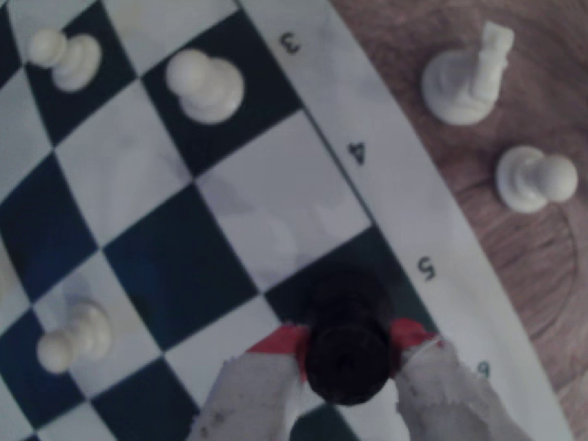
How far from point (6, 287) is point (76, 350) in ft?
0.164

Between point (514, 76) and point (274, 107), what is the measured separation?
0.073 meters

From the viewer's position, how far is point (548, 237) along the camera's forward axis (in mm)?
136

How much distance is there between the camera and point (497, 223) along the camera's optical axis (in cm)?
13.7

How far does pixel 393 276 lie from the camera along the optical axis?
0.457ft

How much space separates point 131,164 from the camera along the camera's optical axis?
5.65 inches

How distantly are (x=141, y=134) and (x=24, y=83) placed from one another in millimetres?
57

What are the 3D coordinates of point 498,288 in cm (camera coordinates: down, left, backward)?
(2.0, -5.9, -13.7)

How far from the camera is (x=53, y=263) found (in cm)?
14.7

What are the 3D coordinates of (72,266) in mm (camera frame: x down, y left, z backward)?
(14, 72, -146)

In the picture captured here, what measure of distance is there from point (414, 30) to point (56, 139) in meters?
0.118

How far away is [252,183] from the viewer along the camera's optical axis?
5.56 inches

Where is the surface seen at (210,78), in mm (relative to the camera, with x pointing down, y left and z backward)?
(-35, 21, -119)

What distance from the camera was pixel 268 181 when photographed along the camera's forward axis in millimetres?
141

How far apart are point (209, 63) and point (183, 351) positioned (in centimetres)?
8.4

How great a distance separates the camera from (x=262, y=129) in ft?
0.461

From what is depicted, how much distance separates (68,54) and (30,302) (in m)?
0.084

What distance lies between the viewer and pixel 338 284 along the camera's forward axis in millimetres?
133
